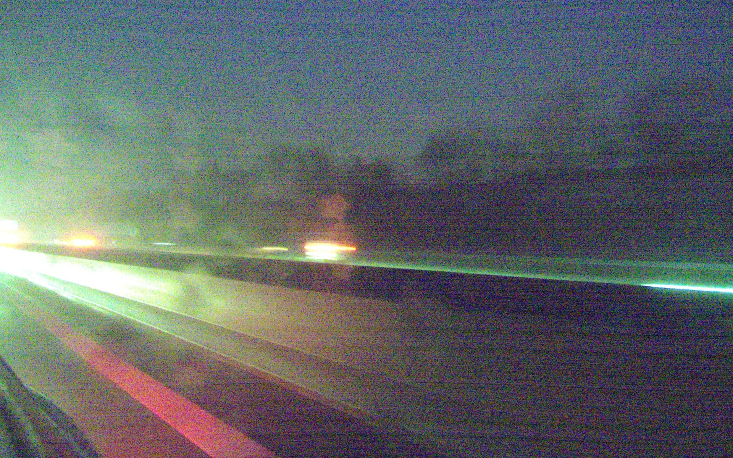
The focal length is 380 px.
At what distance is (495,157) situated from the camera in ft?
125

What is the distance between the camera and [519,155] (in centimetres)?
3223

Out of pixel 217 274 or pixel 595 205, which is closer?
pixel 217 274

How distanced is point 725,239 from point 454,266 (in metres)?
25.9

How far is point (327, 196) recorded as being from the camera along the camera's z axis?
51552 mm

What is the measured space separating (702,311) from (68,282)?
12.3 metres

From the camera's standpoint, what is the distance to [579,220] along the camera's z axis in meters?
29.0

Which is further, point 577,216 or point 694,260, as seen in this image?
point 577,216

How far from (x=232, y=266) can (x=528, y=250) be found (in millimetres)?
24360

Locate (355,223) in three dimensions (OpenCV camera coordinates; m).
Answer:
(-0.69, -0.52, 47.33)

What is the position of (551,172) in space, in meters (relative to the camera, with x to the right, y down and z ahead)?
(14.42, -4.09, 28.88)

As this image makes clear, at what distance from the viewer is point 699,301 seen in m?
3.35

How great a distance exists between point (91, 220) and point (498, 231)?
32709 millimetres

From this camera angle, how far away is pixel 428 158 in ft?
139

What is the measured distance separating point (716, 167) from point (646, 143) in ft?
15.6

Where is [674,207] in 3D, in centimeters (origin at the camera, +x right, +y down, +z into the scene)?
(2092, -135, 2542)

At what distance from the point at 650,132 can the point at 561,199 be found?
786 cm

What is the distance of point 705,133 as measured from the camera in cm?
2904

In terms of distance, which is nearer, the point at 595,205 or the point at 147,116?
the point at 147,116

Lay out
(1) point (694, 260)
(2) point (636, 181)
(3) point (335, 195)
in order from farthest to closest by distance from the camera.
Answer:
(3) point (335, 195)
(2) point (636, 181)
(1) point (694, 260)

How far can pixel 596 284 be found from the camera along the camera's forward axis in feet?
12.8

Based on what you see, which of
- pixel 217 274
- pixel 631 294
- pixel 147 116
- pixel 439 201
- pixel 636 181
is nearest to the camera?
pixel 147 116

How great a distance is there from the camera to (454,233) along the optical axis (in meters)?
35.0
